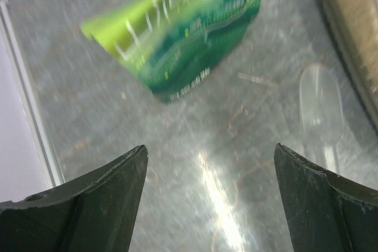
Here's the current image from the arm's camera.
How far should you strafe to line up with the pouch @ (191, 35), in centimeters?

left: 2.4

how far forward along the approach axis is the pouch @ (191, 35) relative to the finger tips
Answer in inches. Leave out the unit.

6.9

